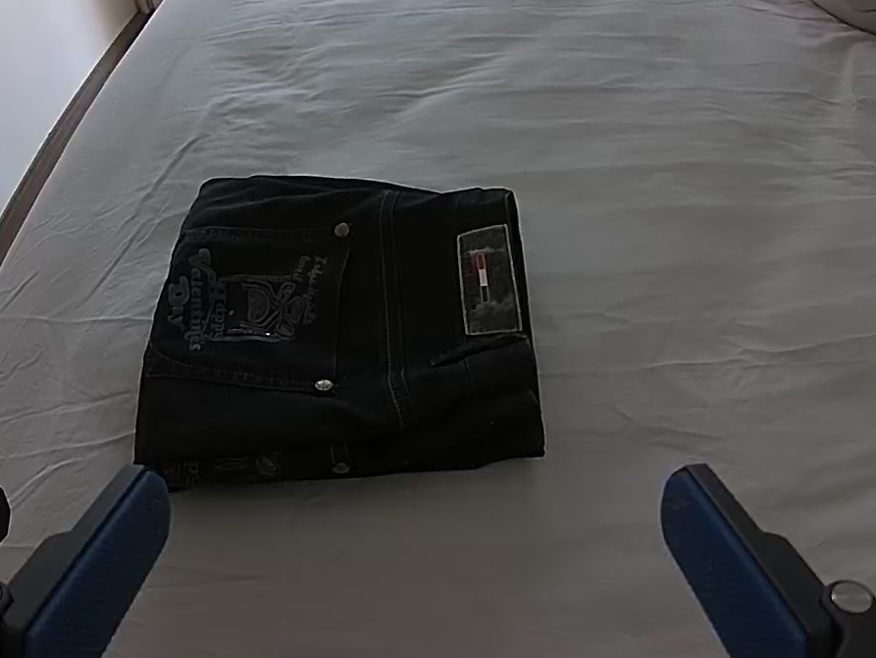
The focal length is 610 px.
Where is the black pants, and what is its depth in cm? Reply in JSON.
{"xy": [342, 339], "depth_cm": 39.2}
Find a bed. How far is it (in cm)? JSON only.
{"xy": [706, 200], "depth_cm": 49.7}
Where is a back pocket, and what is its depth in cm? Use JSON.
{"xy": [255, 300], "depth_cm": 41.3}
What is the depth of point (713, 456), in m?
0.340
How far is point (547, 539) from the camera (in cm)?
31.6
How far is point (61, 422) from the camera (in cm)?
37.6
